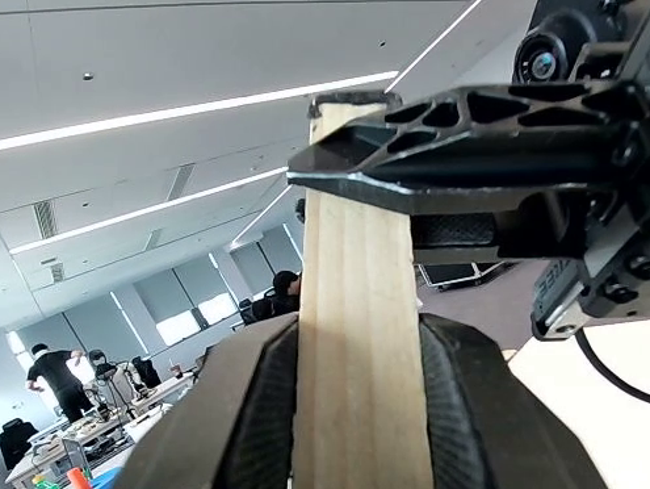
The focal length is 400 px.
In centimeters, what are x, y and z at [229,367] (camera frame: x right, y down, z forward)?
(-1.7, 2.1, 6.8)

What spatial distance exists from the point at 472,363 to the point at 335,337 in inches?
1.30

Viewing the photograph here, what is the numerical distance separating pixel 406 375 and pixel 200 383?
0.139 ft

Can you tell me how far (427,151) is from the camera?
9.9 cm

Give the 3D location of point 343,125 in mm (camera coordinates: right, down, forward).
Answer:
(5, -33, 117)

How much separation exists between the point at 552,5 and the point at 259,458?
230 mm

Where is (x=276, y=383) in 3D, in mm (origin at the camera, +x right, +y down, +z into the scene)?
(-9, 26, 72)

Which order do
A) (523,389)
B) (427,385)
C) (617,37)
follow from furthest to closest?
(617,37), (427,385), (523,389)

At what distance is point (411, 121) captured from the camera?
11.2 cm

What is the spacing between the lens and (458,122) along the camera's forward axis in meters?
0.101

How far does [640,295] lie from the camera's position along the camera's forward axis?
0.112 m

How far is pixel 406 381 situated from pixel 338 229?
0.136 feet

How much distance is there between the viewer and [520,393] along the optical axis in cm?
5.9

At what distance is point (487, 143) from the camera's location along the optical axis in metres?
0.099

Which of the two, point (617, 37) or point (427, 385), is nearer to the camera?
point (427, 385)

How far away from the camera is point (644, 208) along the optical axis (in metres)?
0.105

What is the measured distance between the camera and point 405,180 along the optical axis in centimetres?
10.1

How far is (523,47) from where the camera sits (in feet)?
0.668

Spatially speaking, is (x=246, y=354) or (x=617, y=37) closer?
(x=246, y=354)

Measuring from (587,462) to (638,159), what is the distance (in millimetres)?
89

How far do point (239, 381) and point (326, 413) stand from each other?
25 millimetres

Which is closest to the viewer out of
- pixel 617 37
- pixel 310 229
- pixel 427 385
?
pixel 427 385
